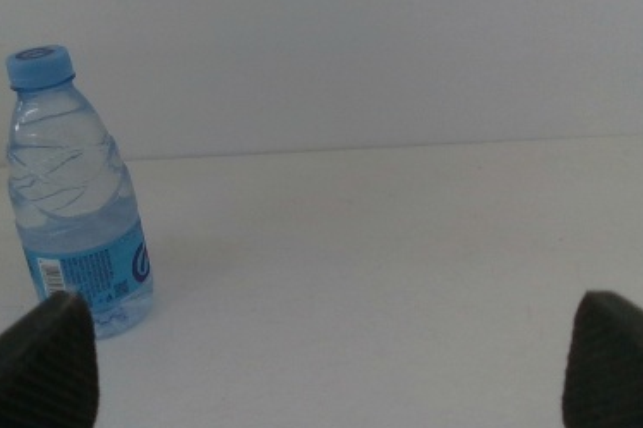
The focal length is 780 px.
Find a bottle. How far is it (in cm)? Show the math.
Position in the image: (71, 188)
Edge pixels: (37, 49), (105, 335)
Apparent span = √((105 − 37)² + (335 − 49)²) = 294 px
True span ≈ 16.2 cm
Distance from the camera = focal length × true span ÷ apparent span = 780 × 16.2 ÷ 294 = 43.0 cm
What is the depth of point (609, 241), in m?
0.486
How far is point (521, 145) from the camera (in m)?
0.625
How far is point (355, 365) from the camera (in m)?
0.400
